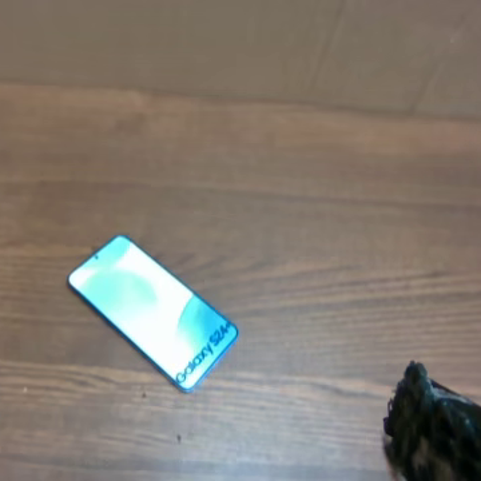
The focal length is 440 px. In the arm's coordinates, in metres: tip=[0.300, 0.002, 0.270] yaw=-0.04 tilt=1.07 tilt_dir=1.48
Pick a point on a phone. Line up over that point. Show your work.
Phone: pixel (181, 333)
Spot straight below the gripper: below the picture
Gap right in the picture: about 0.014 m
Gap up in the picture: about 0.130 m
Picture right, in the arm's axes = (cos(yaw), sin(yaw)) = (cos(-0.04), sin(-0.04)) = (0.999, -0.040)
Picture up, in the arm's axes = (-sin(yaw), cos(yaw)) = (0.040, 0.999)
Move = gap right * picture right + gap up * picture up = 0.014 * (0.999, -0.040) + 0.130 * (0.040, 0.999) = (0.019, 0.129) m
Target = tip + move = (0.300, 0.002) + (0.019, 0.129) = (0.319, 0.131) m
Distance to move = sqrt(0.019^2 + 0.129^2) = 0.130 m
Already lined up (within 0.02 m)? 0.130 >= 0.02, so no
